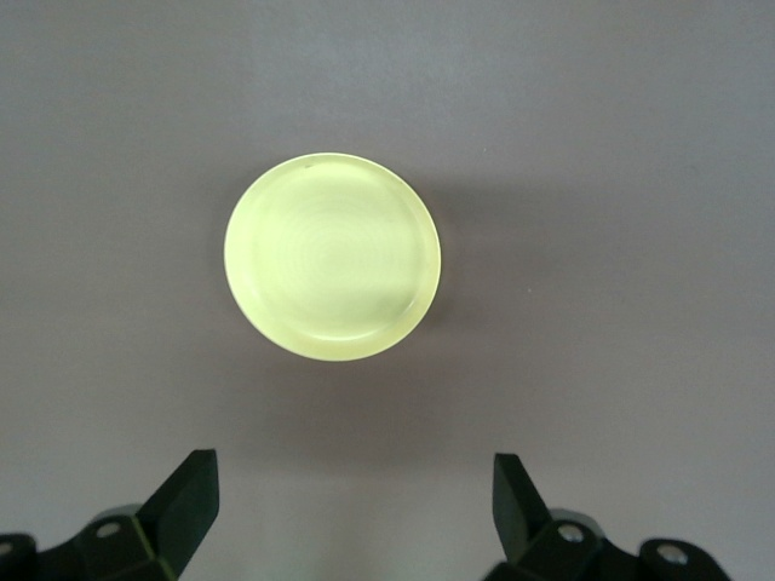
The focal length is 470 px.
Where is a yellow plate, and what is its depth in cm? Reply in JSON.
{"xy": [332, 253], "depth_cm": 41.5}
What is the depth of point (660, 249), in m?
0.416
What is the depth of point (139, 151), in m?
0.391
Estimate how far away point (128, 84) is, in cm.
37.3
